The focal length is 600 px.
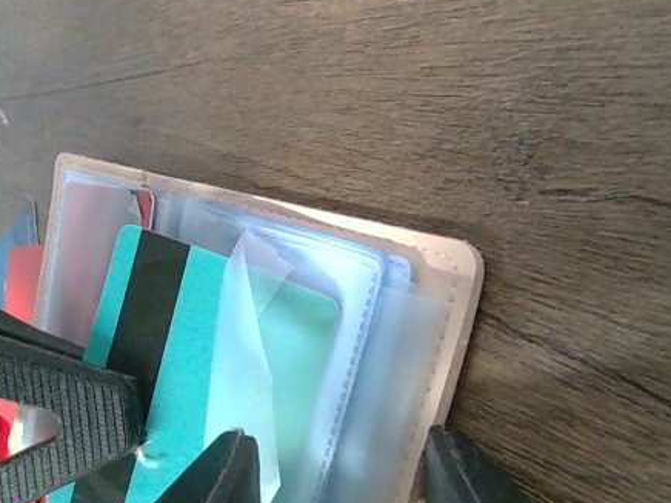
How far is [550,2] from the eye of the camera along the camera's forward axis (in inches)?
3.62

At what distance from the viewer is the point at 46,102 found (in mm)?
228

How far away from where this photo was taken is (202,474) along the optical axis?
0.076 meters

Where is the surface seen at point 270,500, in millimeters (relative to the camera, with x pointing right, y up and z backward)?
(-12, -47, -112)

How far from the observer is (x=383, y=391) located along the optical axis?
0.103 meters

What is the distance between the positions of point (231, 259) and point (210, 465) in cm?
5.0

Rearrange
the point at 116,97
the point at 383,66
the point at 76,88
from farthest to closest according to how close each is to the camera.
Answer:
the point at 76,88
the point at 116,97
the point at 383,66

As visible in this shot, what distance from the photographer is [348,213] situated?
11.8cm

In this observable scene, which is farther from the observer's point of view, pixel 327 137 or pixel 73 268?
pixel 73 268

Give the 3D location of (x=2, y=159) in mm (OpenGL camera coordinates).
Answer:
(-146, 40, -260)

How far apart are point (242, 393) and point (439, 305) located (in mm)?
44

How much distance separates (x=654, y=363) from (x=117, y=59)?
0.574 feet

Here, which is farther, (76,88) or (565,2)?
(76,88)

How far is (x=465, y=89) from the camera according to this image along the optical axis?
101 millimetres

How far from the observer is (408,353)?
100mm

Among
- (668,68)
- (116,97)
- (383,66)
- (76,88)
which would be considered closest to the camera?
(668,68)

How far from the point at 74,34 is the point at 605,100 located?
195 mm

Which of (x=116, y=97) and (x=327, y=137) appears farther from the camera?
(x=116, y=97)

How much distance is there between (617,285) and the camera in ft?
0.271

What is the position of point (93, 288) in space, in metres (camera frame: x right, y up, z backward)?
(-0.074, -0.011, -0.182)

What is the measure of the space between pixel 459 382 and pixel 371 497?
0.026 meters

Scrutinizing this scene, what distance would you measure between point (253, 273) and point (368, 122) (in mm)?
37

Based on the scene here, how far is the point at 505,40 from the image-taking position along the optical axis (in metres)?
0.097
